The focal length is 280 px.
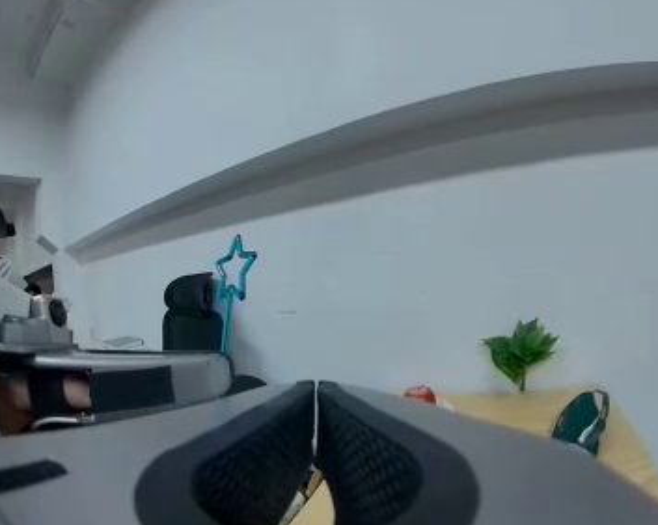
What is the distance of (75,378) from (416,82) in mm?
755

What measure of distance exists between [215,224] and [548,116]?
4.018 ft

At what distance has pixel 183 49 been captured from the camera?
99.4cm

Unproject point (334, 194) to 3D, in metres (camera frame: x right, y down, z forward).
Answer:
(0.019, -0.217, 0.879)

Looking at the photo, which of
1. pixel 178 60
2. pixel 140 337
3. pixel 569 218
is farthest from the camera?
pixel 140 337

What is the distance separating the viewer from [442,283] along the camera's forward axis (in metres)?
0.748

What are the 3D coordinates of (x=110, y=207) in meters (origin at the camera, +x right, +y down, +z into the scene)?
(-1.230, -0.297, 1.321)

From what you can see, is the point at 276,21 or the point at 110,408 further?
the point at 276,21

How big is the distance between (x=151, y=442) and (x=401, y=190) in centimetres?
80.8

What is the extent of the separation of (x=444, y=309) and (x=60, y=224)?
3030mm

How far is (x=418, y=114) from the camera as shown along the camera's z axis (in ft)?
2.137

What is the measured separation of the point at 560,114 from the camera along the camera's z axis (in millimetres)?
569

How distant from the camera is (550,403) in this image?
56.9 centimetres

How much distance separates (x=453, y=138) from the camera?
704 mm

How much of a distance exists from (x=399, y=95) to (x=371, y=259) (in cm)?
45.7

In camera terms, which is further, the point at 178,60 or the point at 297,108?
the point at 178,60

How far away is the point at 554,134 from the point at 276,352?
43.93 inches

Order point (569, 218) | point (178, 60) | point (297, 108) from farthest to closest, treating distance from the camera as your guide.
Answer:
point (178, 60)
point (297, 108)
point (569, 218)

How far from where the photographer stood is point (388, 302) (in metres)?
0.820

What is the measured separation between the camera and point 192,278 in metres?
1.091

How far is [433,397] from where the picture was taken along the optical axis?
2.109ft

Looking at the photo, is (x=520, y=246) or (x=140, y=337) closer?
(x=520, y=246)

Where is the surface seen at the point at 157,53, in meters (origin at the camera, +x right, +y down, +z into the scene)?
(-0.901, -1.100, 1.109)
